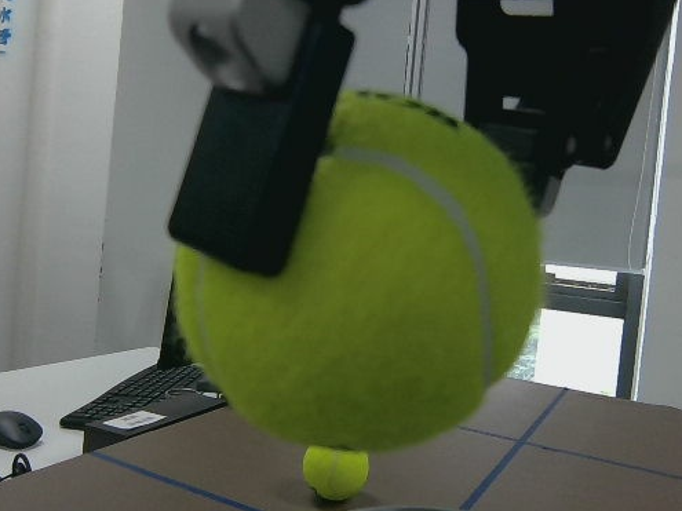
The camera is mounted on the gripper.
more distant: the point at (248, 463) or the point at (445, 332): the point at (248, 463)
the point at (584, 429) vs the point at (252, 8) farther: the point at (584, 429)
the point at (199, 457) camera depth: 74.4 cm
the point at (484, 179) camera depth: 10.5 cm
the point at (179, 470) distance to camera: 70.5 cm
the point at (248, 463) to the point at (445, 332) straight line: 69.0 cm
